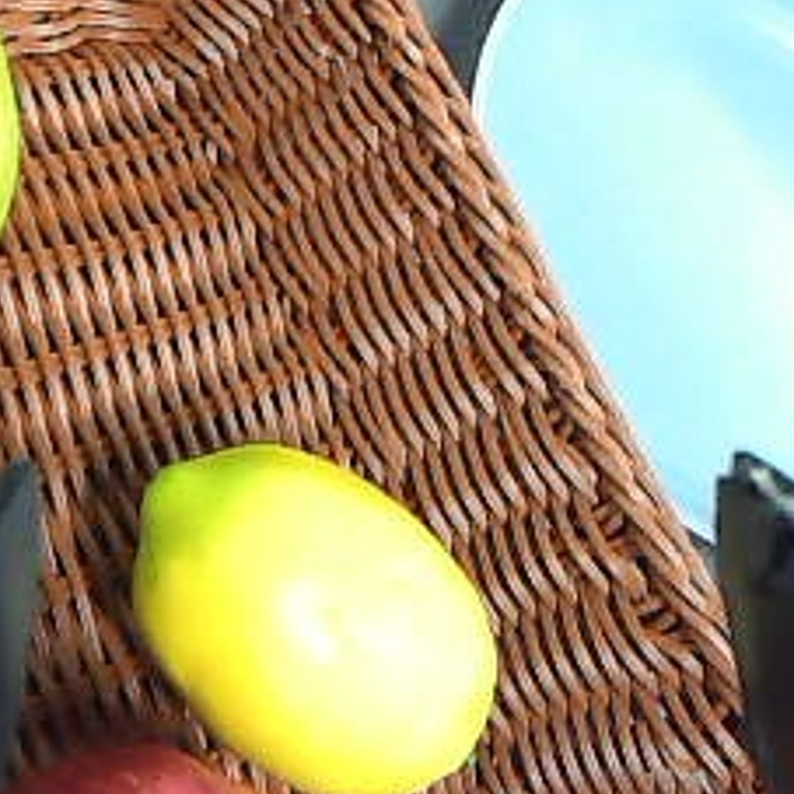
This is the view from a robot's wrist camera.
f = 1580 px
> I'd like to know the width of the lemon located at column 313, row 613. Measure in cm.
That'd be about 5.4 cm.
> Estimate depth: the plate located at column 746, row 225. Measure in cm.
47.5 cm or so.
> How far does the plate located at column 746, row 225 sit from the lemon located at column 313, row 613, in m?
That's roughly 0.235 m.
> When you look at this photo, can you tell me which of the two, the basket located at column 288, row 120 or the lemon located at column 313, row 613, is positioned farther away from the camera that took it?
The basket is deeper.
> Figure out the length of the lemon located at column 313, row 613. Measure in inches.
3.1 in, roughly.
